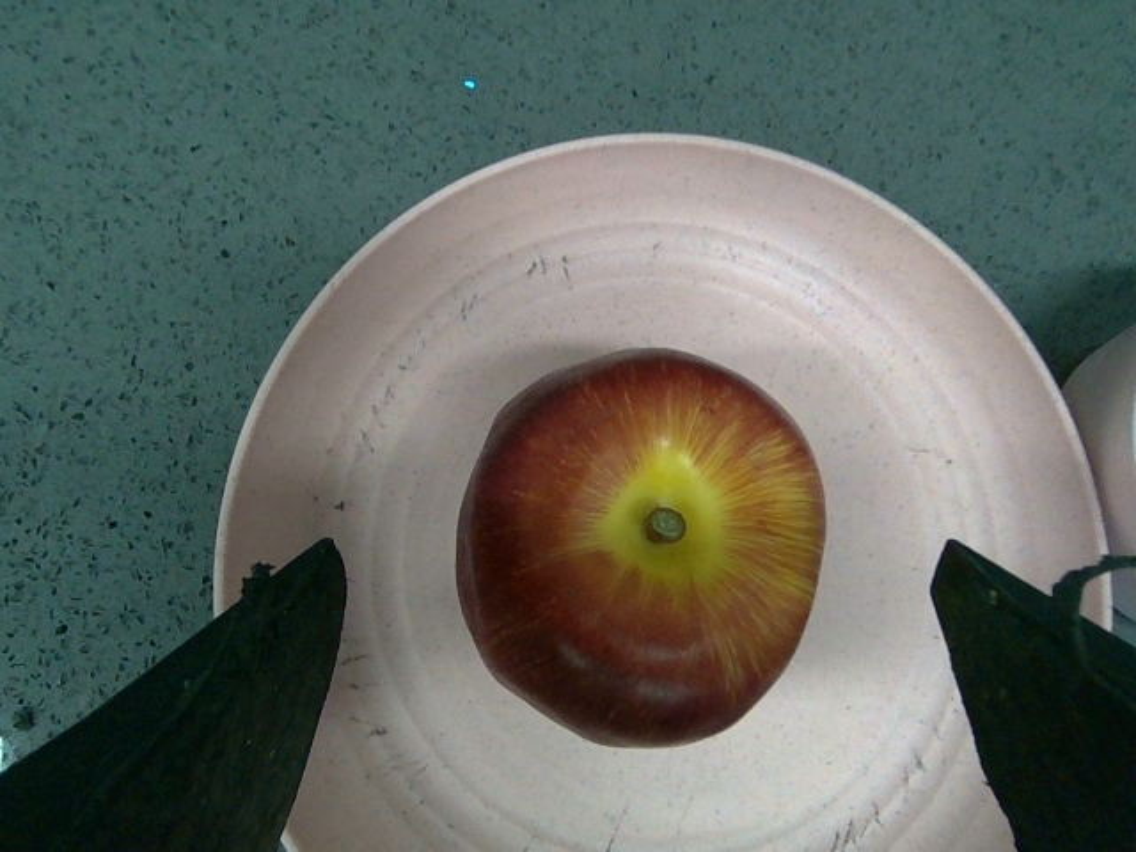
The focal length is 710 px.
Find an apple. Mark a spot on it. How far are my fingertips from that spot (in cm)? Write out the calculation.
Where the fingertips would meet: at (638, 565), depth ≈ 10.2 cm
Apple: at (641, 524), depth ≈ 12.4 cm
Ahead = object depth − fingertip depth = 12.4 − 10.2 = 2.2 cm
Right of the fingertips ≈ 0.3 cm
Down from the fingertips ≈ -0.3 cm
Straight-line distance = √(ahead² + right² + down²) = √(2.2² + 0.3² + (-0.3)²) = 2.2 cm
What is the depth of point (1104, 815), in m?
0.073
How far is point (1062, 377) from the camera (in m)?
0.230
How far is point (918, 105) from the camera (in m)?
0.246
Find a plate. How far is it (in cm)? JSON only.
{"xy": [732, 252], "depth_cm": 20.8}
